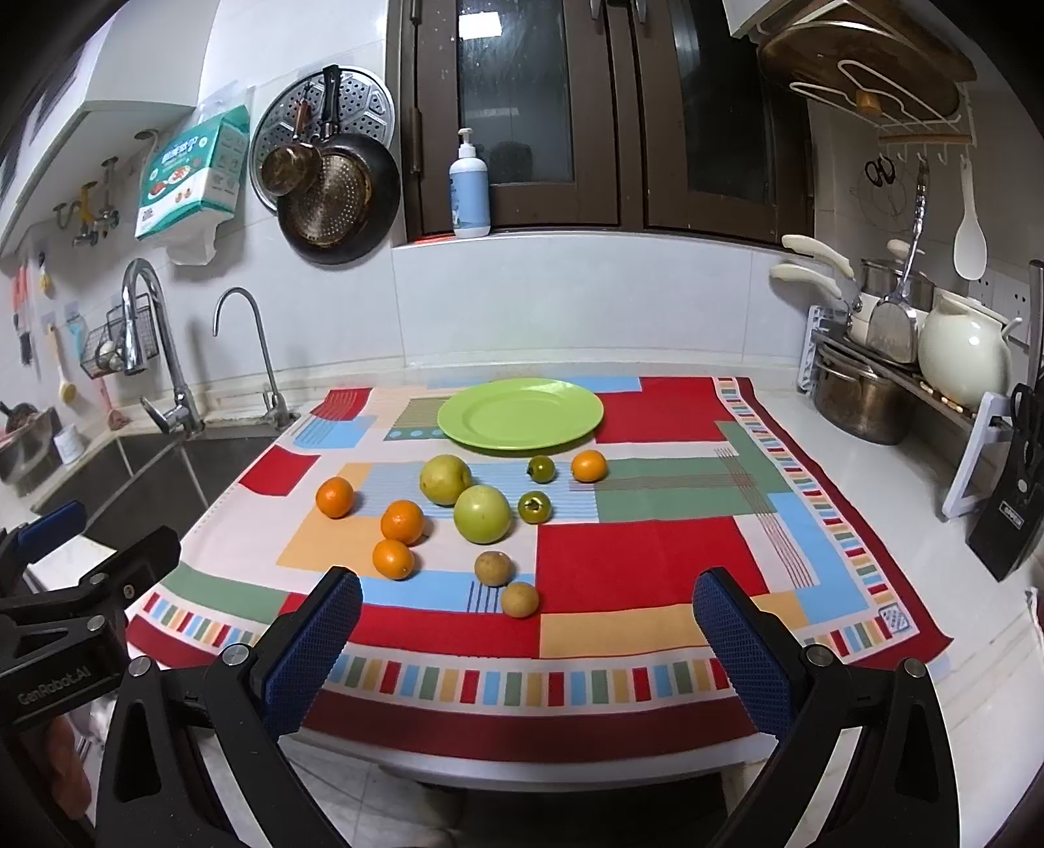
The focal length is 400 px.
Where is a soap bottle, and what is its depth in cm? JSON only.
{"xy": [470, 190], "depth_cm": 51.7}
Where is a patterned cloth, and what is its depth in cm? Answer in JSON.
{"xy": [653, 555], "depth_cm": 31.4}
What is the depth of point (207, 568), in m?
0.29
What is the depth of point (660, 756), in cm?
16.7
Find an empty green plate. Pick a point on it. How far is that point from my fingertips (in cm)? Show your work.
Where the fingertips would meet: pixel (531, 559), depth ≈ 12.9 cm
Empty green plate: pixel (521, 413), depth ≈ 55.4 cm
Forward = object depth − fingertip depth = 55.4 − 12.9 = 42.5 cm
Right of the fingertips ≈ -1.0 cm
Down from the fingertips ≈ -8.5 cm
Straight-line distance = √(forward² + right² + down²) = √(42.5² + (-1.0)² + (-8.5)²) = 43.4 cm
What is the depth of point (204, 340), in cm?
62.9
